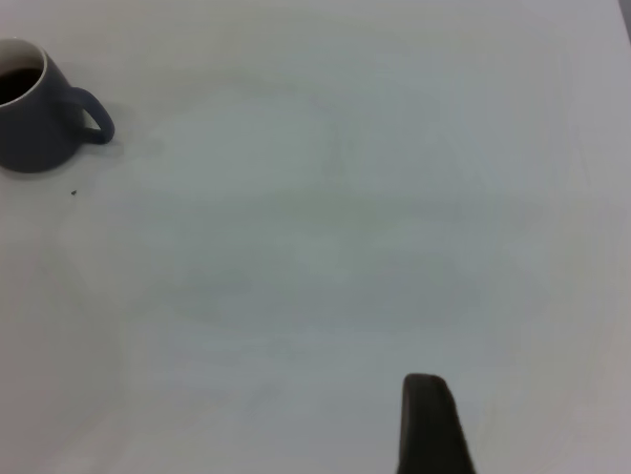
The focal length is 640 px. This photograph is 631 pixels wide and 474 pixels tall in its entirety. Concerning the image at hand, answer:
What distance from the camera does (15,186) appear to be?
0.541 m

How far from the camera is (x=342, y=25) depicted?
2.081 ft

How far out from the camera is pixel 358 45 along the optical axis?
621 mm

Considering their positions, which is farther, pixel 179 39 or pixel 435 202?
pixel 179 39

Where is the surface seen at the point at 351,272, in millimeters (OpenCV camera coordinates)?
(28, 28, 508)

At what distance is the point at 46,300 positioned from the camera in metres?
0.492

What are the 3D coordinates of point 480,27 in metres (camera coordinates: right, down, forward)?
(0.160, -0.204, 0.633)

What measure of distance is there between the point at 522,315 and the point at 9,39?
456 millimetres

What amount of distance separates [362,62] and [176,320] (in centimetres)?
30.1

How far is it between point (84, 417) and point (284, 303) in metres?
0.164

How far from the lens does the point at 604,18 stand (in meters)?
0.642

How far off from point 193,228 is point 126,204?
62 mm

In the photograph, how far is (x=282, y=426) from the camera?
0.450 meters

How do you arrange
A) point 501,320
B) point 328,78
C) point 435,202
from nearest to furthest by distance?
point 501,320, point 435,202, point 328,78

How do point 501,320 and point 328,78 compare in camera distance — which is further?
point 328,78

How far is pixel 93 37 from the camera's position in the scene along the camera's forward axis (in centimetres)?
62.2

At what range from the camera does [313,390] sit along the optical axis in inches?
18.21

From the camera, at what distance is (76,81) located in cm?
59.5

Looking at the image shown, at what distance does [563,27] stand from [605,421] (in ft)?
1.247

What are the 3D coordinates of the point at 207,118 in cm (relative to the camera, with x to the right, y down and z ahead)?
(-9.8, -10.8, 57.9)

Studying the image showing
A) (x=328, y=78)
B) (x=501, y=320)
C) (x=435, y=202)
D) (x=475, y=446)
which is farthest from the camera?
(x=328, y=78)

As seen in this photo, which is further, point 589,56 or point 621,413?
point 589,56

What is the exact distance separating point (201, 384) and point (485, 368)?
209 millimetres
